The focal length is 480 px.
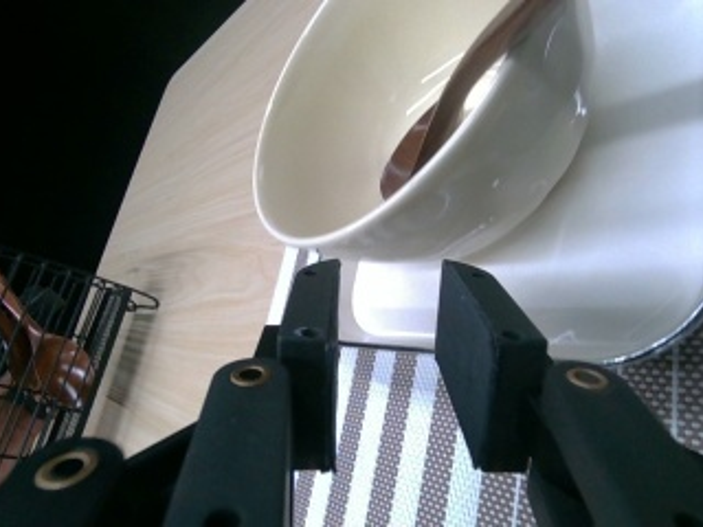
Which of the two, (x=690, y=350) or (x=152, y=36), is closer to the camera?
(x=690, y=350)

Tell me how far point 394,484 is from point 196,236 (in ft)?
0.984

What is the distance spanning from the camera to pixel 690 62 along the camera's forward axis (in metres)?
0.139

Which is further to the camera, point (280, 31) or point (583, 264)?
point (280, 31)

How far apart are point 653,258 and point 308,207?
0.363ft

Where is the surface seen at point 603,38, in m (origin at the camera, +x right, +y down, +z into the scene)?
(0.086, -0.077, 0.164)

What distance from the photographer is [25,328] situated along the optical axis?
0.385m

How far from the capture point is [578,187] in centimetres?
15.2

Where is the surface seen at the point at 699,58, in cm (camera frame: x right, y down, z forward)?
(9.9, -5.9, 13.7)

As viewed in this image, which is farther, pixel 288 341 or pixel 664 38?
pixel 664 38

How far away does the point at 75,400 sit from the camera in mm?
369

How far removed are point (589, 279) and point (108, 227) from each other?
1.250 metres

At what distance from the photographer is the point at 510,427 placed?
75 mm

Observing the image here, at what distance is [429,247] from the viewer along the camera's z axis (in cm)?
13.7

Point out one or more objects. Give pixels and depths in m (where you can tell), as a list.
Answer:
- cream bowl (519, 165): 0.122 m
- white plate (646, 231): 0.133 m
- brown wooden spoon (449, 104)

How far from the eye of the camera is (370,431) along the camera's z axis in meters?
0.188

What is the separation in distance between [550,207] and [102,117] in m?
1.274

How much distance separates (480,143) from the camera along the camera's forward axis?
107mm
